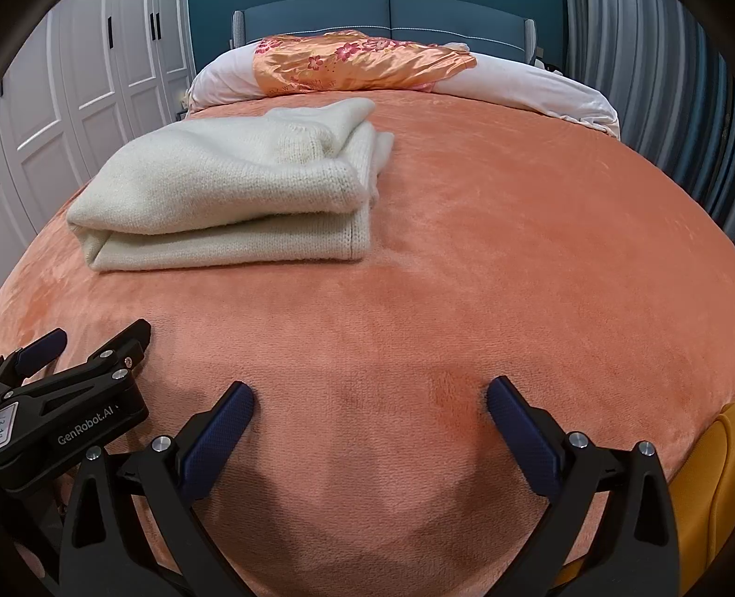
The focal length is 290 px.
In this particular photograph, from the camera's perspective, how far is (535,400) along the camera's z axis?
0.098 meters

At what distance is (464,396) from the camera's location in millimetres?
102

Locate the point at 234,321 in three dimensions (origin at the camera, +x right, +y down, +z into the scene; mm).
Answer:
(-65, 11, 127)

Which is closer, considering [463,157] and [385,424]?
[385,424]

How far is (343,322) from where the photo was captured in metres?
0.128

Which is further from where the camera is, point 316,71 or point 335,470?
point 316,71

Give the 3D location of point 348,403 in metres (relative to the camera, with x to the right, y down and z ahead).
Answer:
(-0.007, 0.040, 0.102)

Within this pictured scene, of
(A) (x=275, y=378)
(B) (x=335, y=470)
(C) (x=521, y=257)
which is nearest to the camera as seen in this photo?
(B) (x=335, y=470)

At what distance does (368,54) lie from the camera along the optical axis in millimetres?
635

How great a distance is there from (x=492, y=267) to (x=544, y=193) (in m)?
0.149

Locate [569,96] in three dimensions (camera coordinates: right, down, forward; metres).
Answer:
(0.724, -0.725, 0.625)

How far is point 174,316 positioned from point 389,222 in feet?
0.468

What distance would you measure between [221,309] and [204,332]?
0.051ft

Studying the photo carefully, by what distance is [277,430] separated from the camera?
0.094 m

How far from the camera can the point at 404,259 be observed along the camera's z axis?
0.510 ft

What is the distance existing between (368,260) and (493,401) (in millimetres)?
97

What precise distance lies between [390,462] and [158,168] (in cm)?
19.0

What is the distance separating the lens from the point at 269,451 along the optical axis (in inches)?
3.47

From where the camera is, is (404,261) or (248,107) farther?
(248,107)

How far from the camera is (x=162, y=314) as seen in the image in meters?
0.130

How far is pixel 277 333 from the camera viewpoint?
0.123 meters

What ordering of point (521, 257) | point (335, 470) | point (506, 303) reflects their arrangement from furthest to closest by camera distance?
point (521, 257)
point (506, 303)
point (335, 470)

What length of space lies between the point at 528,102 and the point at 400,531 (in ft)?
3.479
